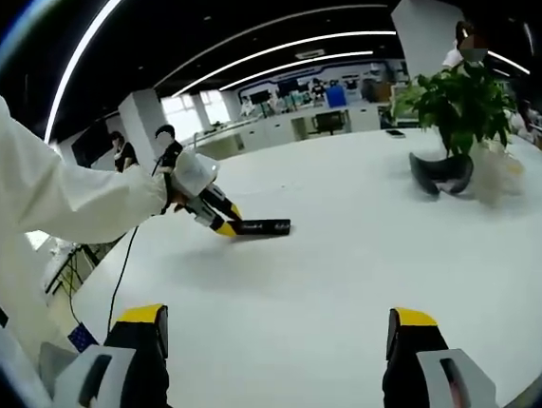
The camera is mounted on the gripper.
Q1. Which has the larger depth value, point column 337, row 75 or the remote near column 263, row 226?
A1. Point column 337, row 75.

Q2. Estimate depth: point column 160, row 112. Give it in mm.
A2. 3067 millimetres.

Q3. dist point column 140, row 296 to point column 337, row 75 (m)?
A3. 5.383 metres.

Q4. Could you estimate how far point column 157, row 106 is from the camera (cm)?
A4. 297.8 centimetres.

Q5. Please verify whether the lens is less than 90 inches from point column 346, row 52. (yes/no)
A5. No.

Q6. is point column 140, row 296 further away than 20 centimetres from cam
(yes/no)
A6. Yes.

